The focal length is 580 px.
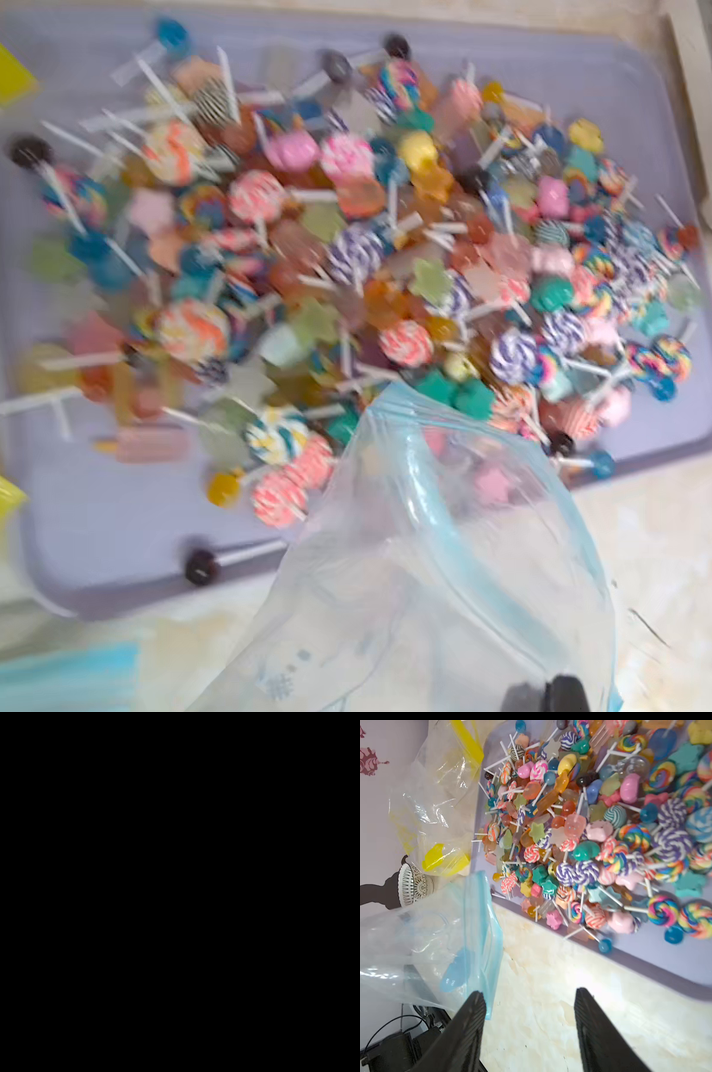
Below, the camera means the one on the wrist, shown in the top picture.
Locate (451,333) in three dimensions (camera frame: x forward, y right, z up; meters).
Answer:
(0.289, 0.049, 0.011)

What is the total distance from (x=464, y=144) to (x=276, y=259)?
0.129 meters

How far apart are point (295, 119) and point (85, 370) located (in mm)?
153

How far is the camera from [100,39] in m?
0.343

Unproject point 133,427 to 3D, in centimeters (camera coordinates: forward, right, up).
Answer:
(29.8, -9.2, -3.1)

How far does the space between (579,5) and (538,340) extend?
243 mm

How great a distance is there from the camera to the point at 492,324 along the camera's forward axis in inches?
11.45

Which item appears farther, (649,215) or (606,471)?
(649,215)

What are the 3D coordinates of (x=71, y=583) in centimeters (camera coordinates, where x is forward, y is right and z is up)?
(28.7, -11.3, -9.2)

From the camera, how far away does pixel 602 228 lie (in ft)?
1.034

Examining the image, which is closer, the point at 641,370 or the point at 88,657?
the point at 88,657

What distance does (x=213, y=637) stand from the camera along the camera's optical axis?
0.941ft

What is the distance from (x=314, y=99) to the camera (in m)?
0.344

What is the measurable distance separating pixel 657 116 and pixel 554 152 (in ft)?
0.318

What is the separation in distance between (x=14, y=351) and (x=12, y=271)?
0.035 metres

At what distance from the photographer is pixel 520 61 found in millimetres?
367

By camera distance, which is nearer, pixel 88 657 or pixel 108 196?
pixel 88 657

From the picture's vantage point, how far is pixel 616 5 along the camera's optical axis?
1.264 feet

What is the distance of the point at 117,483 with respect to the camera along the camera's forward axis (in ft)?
0.970

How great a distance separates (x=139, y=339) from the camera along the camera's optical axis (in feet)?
0.995

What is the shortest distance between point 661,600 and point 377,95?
0.315 meters

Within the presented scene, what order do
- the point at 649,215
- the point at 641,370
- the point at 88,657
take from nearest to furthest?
the point at 88,657 → the point at 641,370 → the point at 649,215

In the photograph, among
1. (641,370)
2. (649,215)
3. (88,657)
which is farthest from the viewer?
(649,215)
